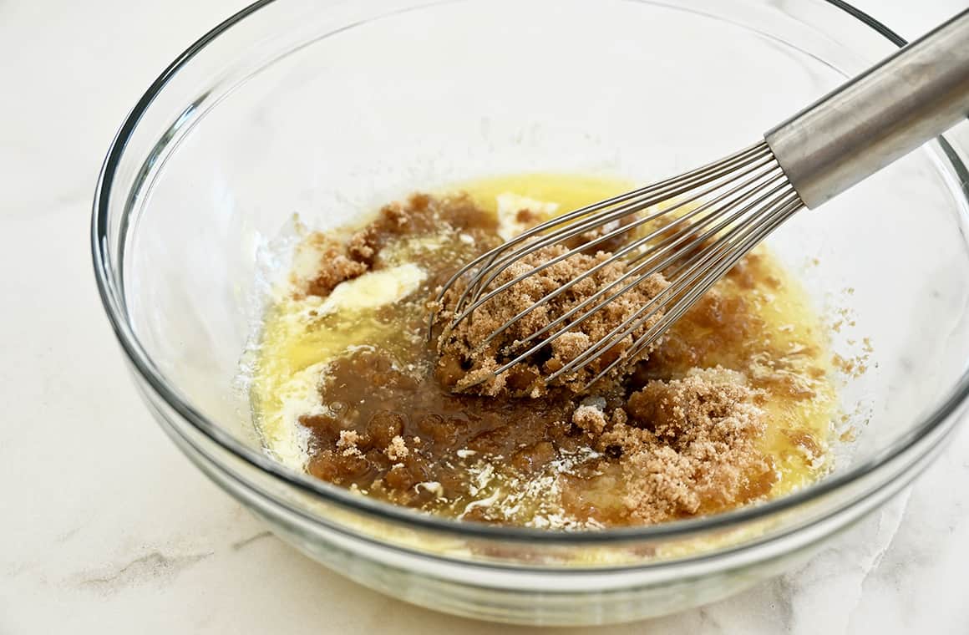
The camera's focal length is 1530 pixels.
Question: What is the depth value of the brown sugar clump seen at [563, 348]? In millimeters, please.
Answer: 395 millimetres

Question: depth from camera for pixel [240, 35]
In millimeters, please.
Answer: 423 millimetres

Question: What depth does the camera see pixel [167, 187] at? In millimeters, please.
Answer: 413 millimetres

